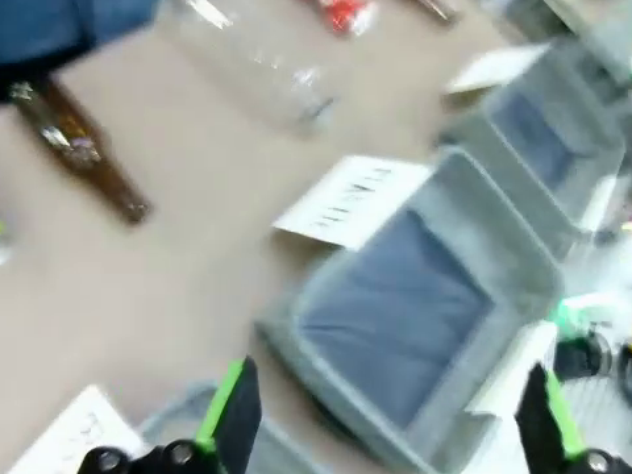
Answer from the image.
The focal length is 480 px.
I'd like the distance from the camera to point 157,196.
The camera is 18.1 inches from point 157,196.

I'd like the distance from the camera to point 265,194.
The camera is 19.8 inches from point 265,194.

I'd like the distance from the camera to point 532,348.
The camera is 17.8 inches from point 532,348.

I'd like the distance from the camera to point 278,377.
The camera is 17.3 inches from point 278,377.

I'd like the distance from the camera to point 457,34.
The camera is 28.9 inches from point 457,34.

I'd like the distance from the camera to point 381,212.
The camera is 16.7 inches from point 381,212.

